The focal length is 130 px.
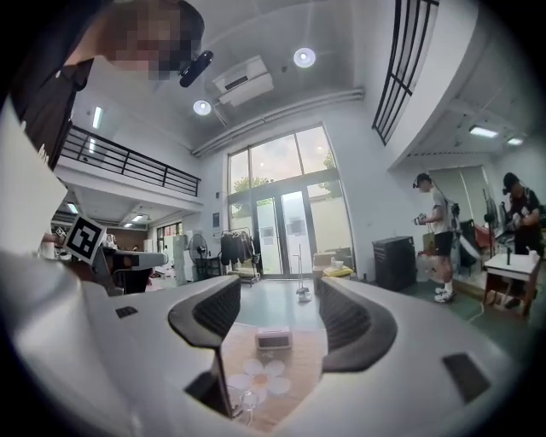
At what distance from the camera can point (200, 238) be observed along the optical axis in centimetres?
333.4

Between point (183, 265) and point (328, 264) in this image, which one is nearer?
point (328, 264)

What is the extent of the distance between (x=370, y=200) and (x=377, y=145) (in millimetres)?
1455

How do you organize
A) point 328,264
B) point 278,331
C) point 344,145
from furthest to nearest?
point 344,145 → point 328,264 → point 278,331

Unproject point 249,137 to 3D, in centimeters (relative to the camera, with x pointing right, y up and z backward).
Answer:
(-93.2, 260.5, -390.6)

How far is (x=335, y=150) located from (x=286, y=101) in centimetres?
243.3

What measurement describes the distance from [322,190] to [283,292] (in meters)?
2.567

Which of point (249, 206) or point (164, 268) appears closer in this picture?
point (249, 206)

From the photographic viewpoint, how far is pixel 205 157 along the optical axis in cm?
462.5

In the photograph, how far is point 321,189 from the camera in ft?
10.450

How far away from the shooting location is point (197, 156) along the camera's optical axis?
14.822ft

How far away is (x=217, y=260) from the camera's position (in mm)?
3607

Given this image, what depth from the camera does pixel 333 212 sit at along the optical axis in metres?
3.006

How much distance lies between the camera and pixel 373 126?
8.075ft

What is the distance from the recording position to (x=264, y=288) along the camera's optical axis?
2807 millimetres

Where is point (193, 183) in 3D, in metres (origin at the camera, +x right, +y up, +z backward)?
(-3.141, 1.165, -4.244)

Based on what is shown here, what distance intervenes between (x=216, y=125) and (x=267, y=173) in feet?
10.249

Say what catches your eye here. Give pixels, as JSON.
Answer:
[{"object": "cup", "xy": [241, 404]}]
